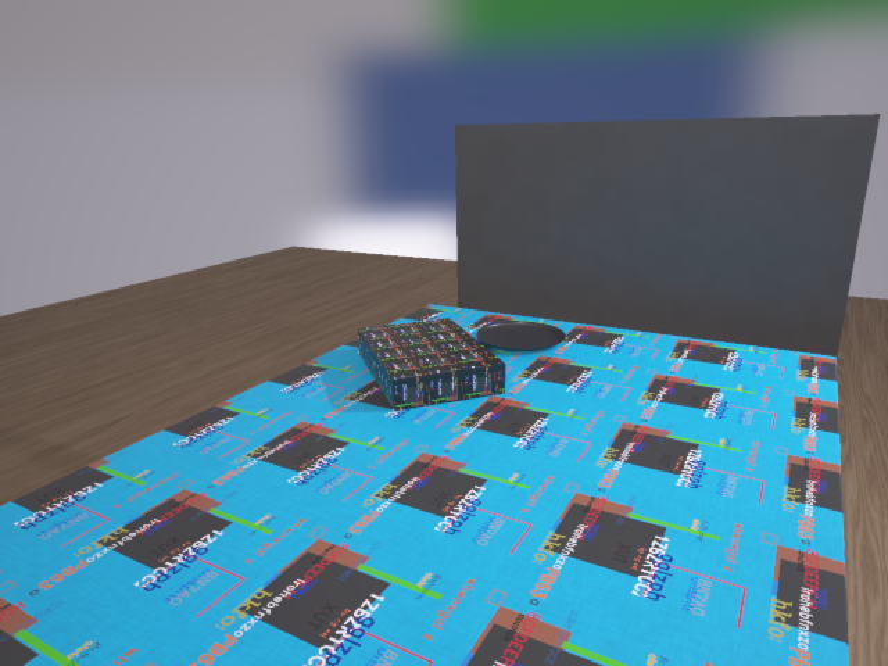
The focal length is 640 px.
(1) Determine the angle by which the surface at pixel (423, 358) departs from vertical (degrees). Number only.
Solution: 90
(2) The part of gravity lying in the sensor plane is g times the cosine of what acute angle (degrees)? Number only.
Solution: 18
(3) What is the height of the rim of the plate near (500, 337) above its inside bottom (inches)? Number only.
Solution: 0.4
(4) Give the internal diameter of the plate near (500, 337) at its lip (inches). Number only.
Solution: 6.3
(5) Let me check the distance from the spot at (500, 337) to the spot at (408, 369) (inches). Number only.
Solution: 12.4
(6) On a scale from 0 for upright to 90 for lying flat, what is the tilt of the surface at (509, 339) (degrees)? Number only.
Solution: 88
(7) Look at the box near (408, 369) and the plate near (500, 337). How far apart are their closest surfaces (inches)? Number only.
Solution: 1.6
